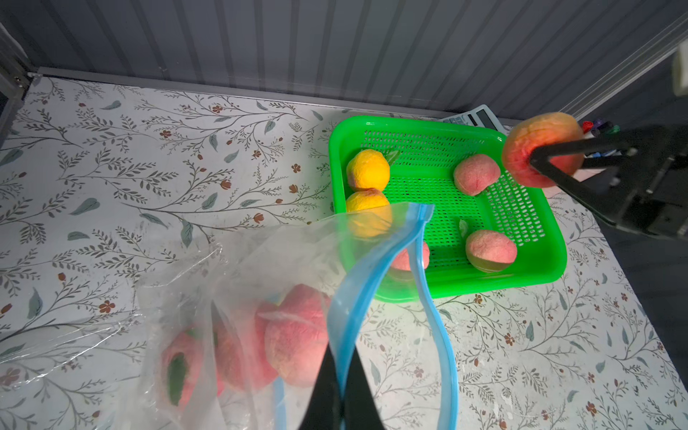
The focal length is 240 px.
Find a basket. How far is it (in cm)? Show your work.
Location: (539, 275)
Edge pixels: (440, 122), (455, 295)
Size in pixels = √((455 - 440)² + (295 - 122)²) = 174 px
Physical size ≈ 26.6 cm
Distance = focal length × physical size / size in pixels = 240 × 26.6 / 174 = 36.7 cm
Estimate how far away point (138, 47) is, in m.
0.386
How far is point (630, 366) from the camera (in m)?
0.451
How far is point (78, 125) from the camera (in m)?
0.361
